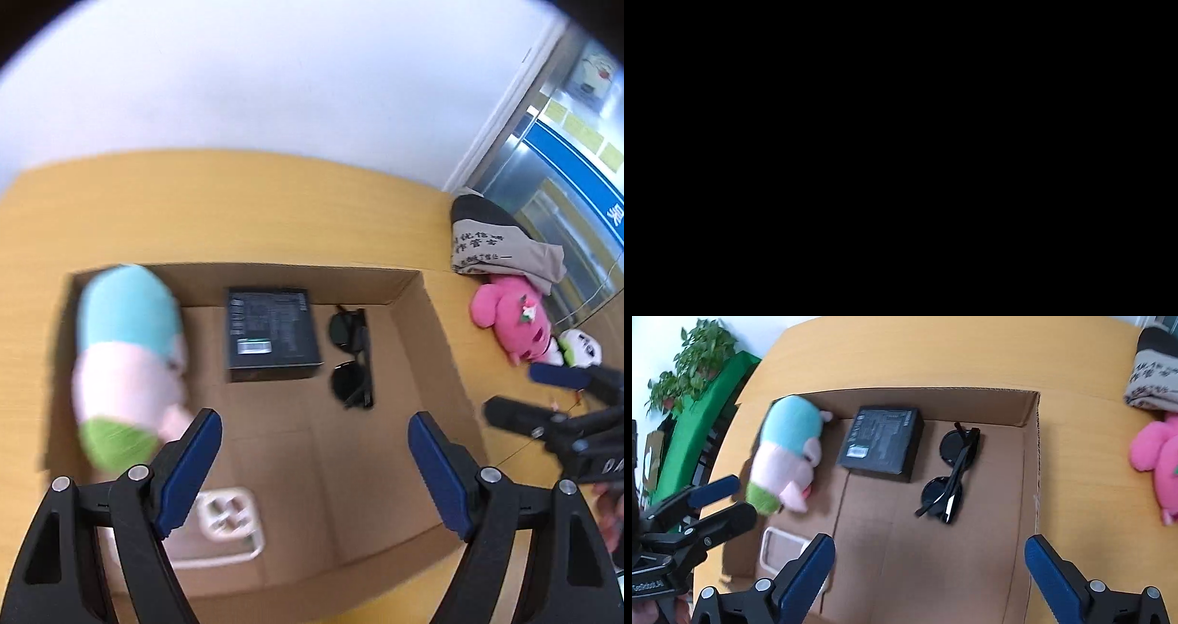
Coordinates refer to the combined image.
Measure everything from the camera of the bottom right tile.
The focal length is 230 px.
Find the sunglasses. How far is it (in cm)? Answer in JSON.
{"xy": [952, 468], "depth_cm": 32.3}
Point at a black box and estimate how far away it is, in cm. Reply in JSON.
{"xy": [882, 444], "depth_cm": 31.0}
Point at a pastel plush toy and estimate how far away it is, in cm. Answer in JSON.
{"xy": [787, 449], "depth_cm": 29.2}
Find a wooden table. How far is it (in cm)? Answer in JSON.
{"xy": [1084, 359], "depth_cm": 35.7}
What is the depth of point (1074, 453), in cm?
29.7
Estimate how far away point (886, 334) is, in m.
0.479
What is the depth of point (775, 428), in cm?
28.7
